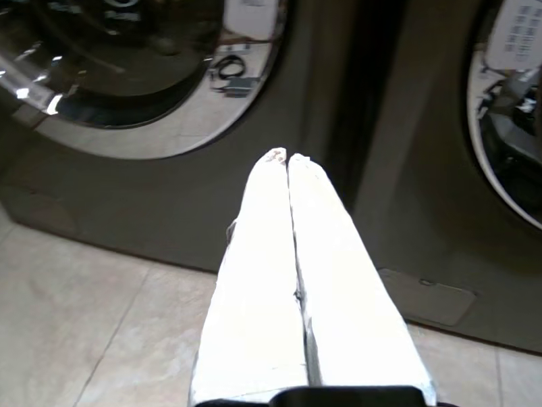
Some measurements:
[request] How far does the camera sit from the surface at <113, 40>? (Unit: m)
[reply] ~0.541 metres
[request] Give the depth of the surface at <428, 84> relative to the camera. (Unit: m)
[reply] ~0.500 metres
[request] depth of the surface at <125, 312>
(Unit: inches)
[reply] ~32.5 inches
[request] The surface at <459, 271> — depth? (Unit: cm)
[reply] ~69.1 centimetres
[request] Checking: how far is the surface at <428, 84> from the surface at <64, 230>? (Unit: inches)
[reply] ~29.3 inches
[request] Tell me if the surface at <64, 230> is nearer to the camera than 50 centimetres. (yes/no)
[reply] no
